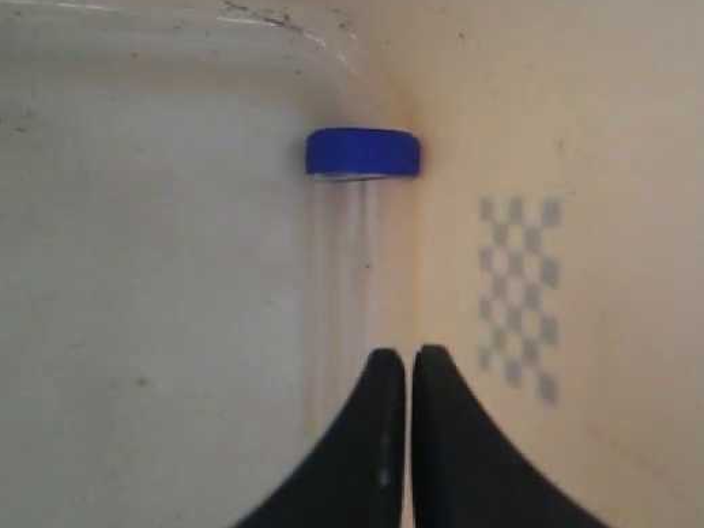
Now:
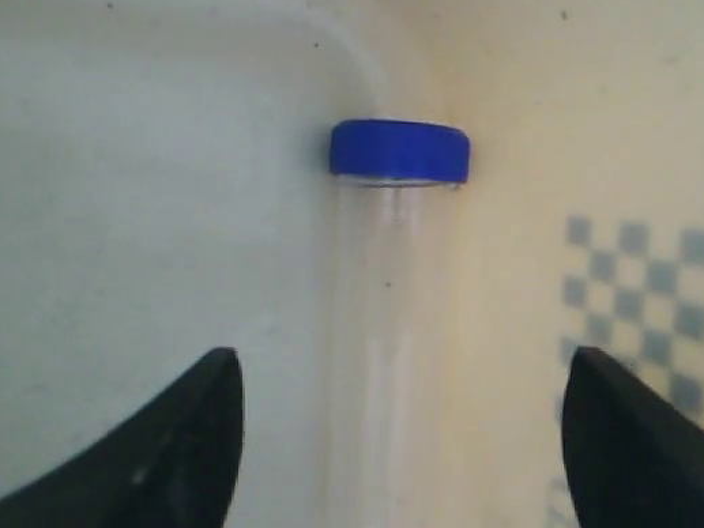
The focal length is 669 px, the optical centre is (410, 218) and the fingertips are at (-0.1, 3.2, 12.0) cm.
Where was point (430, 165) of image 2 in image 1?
[383, 162]
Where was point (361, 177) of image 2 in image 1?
[331, 175]
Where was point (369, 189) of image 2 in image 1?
[340, 184]
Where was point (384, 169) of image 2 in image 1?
[348, 168]
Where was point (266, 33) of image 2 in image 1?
[255, 65]
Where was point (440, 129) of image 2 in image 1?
[390, 133]
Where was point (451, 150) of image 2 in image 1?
[400, 149]
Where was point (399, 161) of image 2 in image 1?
[359, 160]
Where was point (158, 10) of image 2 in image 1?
[169, 54]
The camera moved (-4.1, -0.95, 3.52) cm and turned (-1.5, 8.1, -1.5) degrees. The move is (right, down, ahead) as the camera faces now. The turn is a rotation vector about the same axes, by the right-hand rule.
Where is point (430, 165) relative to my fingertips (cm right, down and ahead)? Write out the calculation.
Match in image 1: (383, 162)
Lens distortion: small
Corrected for the turn = (383, 162) rotated by (1.5, -8.1, 1.5) degrees = (289, 141)
Parallax in x = 289 - 430 = -141 px
Pixels from centre = 289 - 410 = -121 px
Depth = (focal length · move right - pixels from centre · move ahead) / parallax = (669 · (-4.1) - (-121) · 3.52) / (-141) = (-2742.9 - (-425.92)) / (-141) = -2316.98 / (-141) = 16.4 cm
Right of the camera = (x - centre x) · depth / focal length = (430 - 410) · 16.4 / 669 = 0.5 cm
Down from the camera = (y - centre y) · depth / focal length = (165 - 218) · 16.4 / 669 = -1.3 cm
From the fingertips = (right, down, depth) - fingertips = (0.5, -1.3, 16.4) - (-0.1, 3.2, 12.0) = (0.6, -4.5, 4.4) cm
Between the fingers? no
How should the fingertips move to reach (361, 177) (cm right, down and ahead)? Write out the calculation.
Match in image 1: (331, 175)
Lens distortion: small
Corrected for the turn = (331, 175) rotated by (1.5, -8.1, 1.5) degrees = (234, 153)
Parallax in x = 234 - 361 = -127 px
Pixels from centre = 234 - 410 = -176 px
Depth = (focal length · move right - pixels from centre · move ahead) / parallax = (669 · (-4.1) - (-176) · 3.52) / (-127) = (-2742.9 - (-619.52)) / (-127) = -2123.38 / (-127) = 16.7 cm
Right of the camera = (x - centre x) · depth / focal length = (361 - 410) · 16.7 / 669 = -1.2 cm
Down from the camera = (y - centre y) · depth / focal length = (177 - 218) · 16.7 / 669 = -1.0 cm
From the fingertips = (right, down, depth) - fingertips = (-1.2, -1.0, 16.7) - (-0.1, 3.2, 12.0) = (-1.1, -4.2, 4.7) cm
Between the fingers? no
